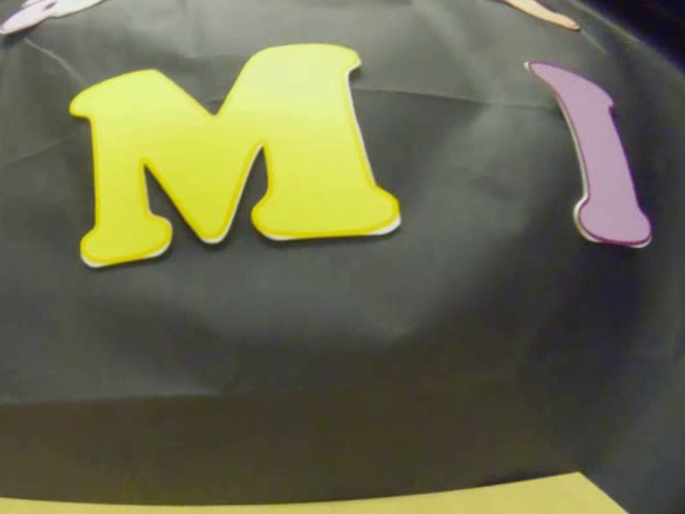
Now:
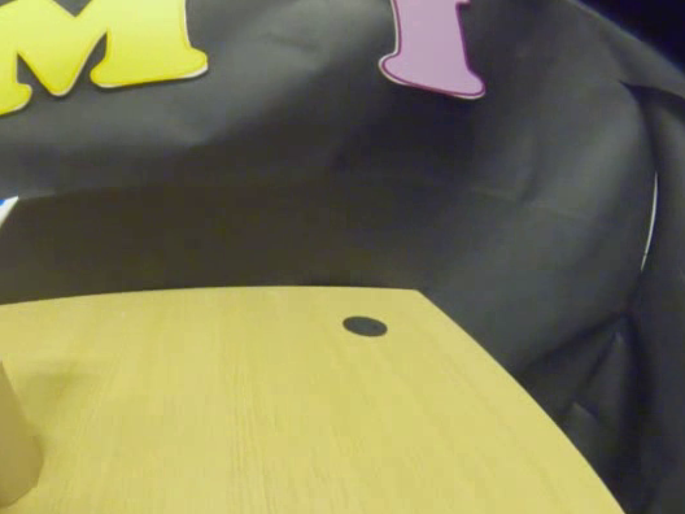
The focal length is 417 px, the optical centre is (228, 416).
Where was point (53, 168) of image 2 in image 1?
[215, 355]
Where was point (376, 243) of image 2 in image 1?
[558, 433]
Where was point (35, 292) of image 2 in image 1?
[187, 498]
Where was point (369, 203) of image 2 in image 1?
[556, 391]
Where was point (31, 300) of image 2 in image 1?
[179, 505]
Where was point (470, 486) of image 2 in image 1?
out of view
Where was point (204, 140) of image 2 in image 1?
[401, 327]
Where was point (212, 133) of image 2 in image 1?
[409, 317]
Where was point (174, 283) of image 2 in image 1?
[355, 494]
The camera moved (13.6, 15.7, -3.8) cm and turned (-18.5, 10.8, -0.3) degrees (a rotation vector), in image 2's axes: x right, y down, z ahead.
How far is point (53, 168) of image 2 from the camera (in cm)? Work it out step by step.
Same point in image 1: (215, 355)
Lens distortion: too large to triangulate
Depth ≈ 41.9 cm
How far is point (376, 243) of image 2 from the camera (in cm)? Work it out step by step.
Same point in image 1: (558, 433)
Lens distortion: too large to triangulate
Depth ≈ 51.5 cm
